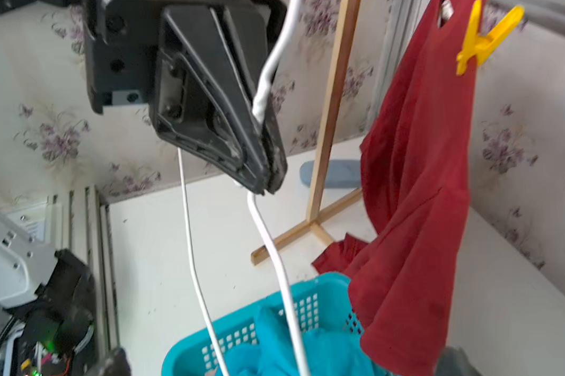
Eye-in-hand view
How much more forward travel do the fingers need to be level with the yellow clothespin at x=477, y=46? I'd say 19.5 cm.
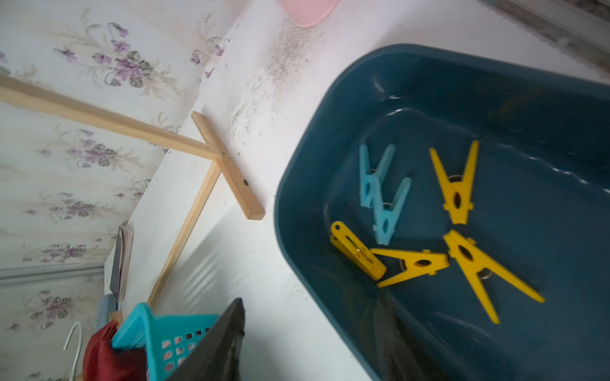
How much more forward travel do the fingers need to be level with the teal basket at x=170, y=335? I'd say 8.1 cm.
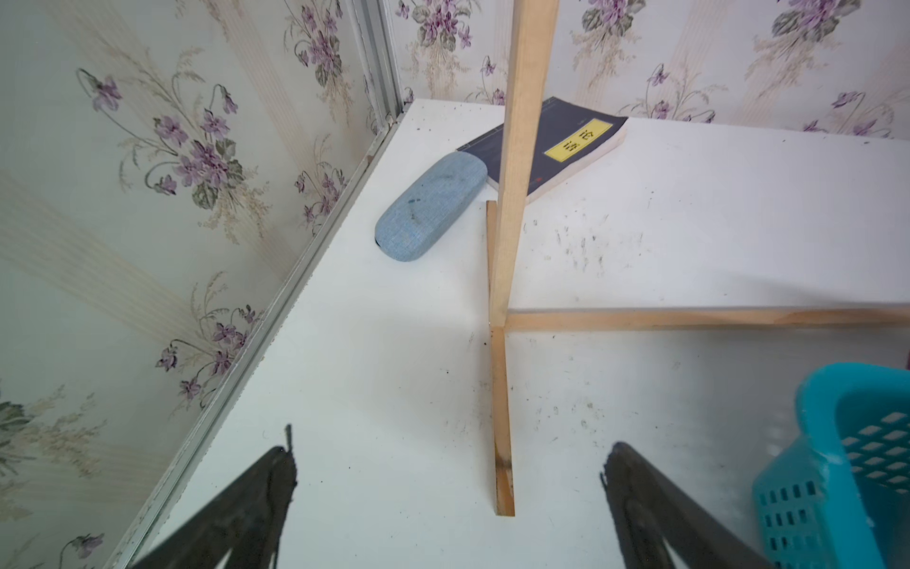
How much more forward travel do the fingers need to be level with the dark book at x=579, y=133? I'd say 39.2 cm.
